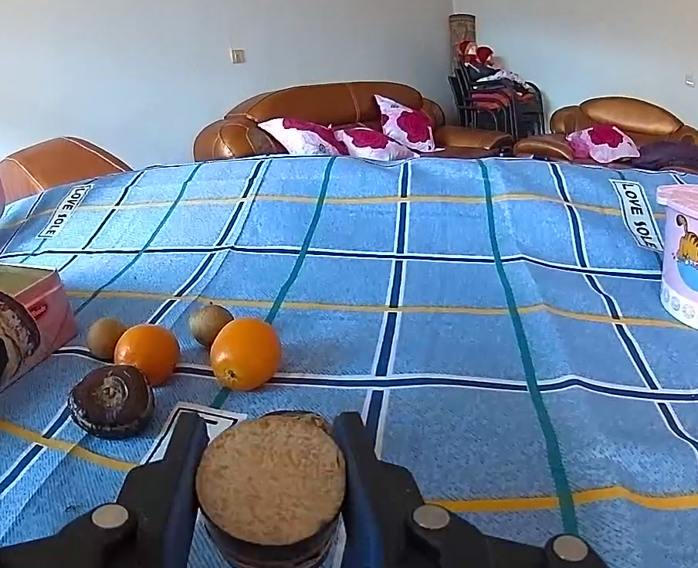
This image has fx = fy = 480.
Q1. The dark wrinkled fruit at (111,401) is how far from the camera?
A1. 0.193 m from the camera.

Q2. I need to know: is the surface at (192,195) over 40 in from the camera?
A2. No.

